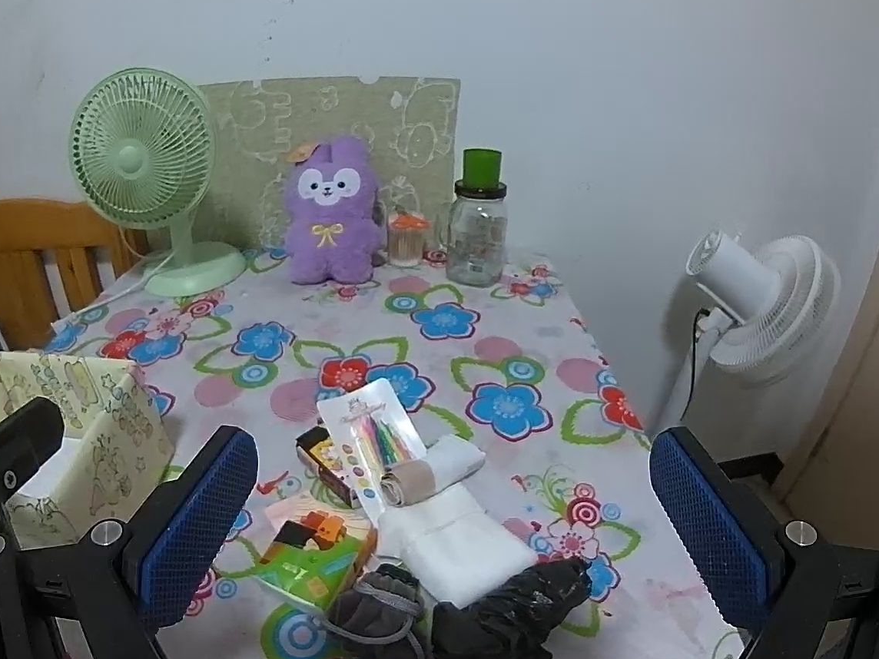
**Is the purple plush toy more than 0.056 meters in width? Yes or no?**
yes

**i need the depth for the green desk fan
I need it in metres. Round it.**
0.46

